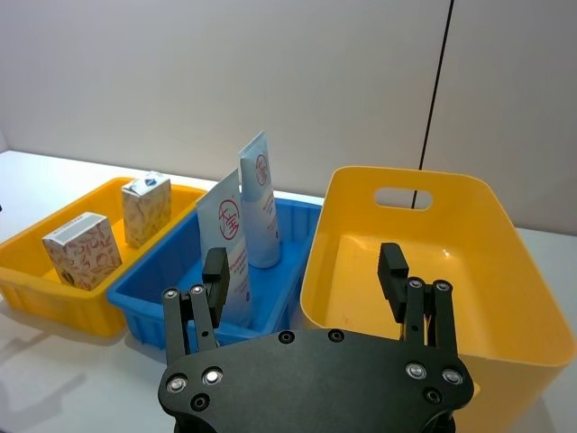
the spot at pixel <57, 324> depth (from camera): 396 mm.
measured distance the spot at pixel <96, 244> to the spot at pixel <315, 121>: 384 mm.
the spot at pixel <534, 185> depth from viewpoint: 556 mm.
